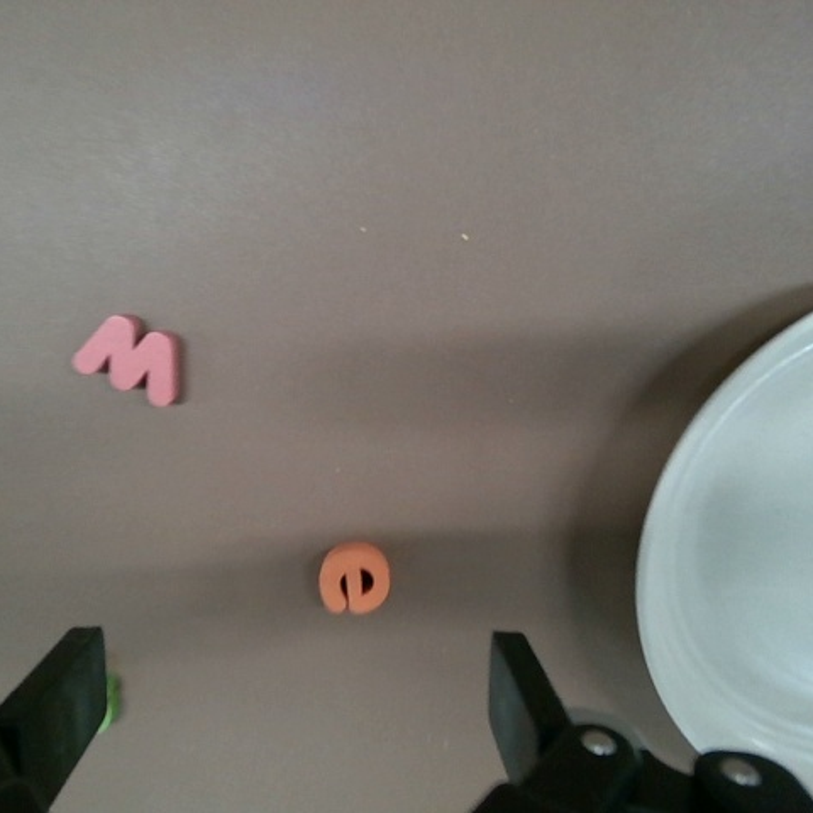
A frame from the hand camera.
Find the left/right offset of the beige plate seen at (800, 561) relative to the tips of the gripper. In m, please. right: 0.172 meters
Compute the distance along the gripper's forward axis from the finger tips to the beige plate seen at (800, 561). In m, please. roughly 0.064 meters
